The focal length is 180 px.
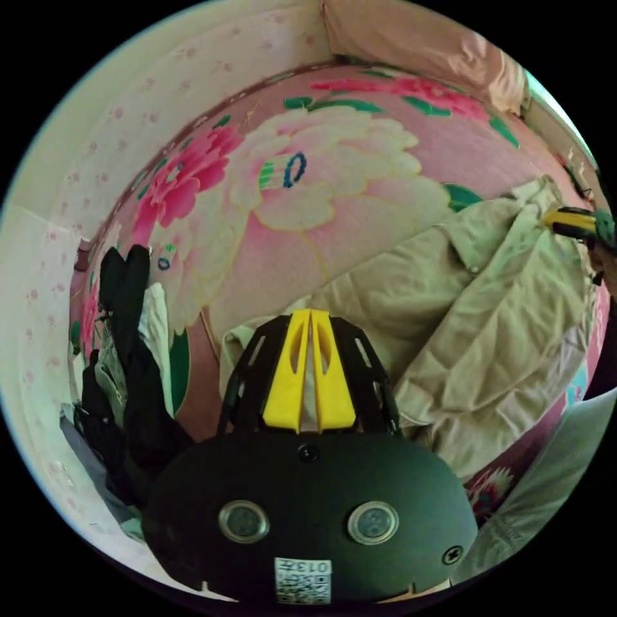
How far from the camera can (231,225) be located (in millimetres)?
271

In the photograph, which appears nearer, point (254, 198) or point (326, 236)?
point (326, 236)

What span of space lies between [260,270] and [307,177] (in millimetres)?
175

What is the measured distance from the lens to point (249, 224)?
26.0 centimetres

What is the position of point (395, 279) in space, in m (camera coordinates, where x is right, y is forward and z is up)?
(0.089, 0.176, 0.036)

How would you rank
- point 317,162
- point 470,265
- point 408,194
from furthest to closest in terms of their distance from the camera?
point 317,162, point 408,194, point 470,265

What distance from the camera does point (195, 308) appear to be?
0.26 m

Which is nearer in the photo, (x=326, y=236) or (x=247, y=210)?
(x=326, y=236)

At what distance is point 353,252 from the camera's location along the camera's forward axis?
207 millimetres

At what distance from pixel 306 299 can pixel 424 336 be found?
135 mm

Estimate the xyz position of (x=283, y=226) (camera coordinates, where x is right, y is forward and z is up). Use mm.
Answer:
(-38, 241, 125)

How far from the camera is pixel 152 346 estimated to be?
0.26 meters

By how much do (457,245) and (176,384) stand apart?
451 mm

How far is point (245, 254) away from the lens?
0.818 feet

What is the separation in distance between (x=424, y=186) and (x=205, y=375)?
0.42m

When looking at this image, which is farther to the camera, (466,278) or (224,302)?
(224,302)

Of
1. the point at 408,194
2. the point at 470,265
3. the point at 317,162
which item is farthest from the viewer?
the point at 317,162

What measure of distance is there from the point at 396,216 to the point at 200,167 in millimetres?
546

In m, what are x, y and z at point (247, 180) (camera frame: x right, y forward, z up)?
(-0.125, 0.287, 0.262)

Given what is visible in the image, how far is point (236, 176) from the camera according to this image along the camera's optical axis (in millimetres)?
299

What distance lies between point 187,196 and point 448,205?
0.55 metres

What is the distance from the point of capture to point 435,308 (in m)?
0.16

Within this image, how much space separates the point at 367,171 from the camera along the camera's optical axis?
22.2 centimetres
